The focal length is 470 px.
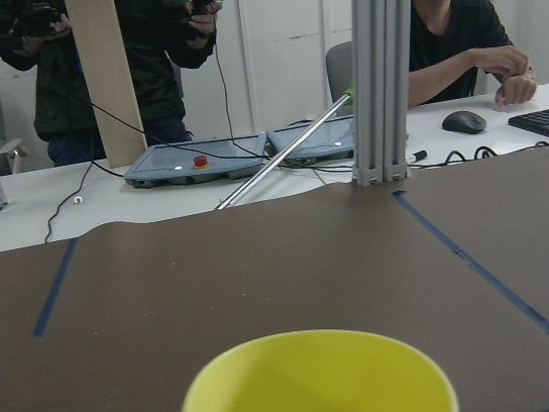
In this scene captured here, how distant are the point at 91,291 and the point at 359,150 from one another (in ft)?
1.18

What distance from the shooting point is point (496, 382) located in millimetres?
313

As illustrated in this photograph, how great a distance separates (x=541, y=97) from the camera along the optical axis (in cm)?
133.4

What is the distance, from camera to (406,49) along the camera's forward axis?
22.14 inches

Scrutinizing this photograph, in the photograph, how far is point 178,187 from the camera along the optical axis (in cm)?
100.8

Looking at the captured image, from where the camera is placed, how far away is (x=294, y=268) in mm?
473

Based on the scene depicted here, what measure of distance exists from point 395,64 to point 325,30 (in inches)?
83.77

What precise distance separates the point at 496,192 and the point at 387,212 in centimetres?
14.2

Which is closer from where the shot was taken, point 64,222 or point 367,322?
point 367,322

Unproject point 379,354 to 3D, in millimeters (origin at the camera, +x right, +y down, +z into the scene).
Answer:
(43, 60, 187)

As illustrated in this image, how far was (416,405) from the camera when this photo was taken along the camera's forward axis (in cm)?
17.0

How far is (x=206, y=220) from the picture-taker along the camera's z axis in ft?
1.96

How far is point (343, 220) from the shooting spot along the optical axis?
552 mm

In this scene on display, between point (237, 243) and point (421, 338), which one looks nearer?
point (421, 338)

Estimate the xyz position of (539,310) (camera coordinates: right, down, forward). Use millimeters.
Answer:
(214, 84, 372)

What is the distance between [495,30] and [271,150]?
2.843 ft

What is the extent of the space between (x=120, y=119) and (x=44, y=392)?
891 millimetres

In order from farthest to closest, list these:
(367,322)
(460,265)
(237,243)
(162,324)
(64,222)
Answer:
(64,222)
(237,243)
(460,265)
(162,324)
(367,322)

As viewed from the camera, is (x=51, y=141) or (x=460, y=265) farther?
(x=51, y=141)

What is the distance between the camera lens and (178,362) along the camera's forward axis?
14.56 inches

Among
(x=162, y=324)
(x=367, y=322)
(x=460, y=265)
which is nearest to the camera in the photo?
(x=367, y=322)

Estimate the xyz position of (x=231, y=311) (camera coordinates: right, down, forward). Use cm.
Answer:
(-3.9, 9.5, 42.1)

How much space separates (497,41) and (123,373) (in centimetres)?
149.8
